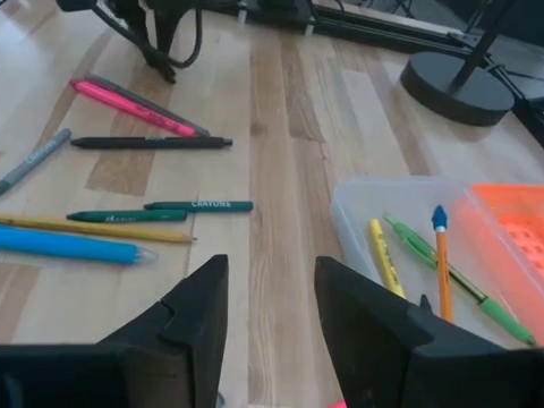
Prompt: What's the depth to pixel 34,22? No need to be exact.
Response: Approx. 17 inches

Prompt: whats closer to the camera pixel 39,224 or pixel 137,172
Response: Pixel 39,224

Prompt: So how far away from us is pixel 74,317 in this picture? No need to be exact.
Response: Approx. 8 inches

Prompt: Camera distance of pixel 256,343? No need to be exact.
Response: Approx. 9 inches

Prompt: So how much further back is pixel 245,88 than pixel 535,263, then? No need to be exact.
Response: Approx. 3 inches

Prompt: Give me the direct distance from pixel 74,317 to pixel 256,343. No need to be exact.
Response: Approx. 5 inches

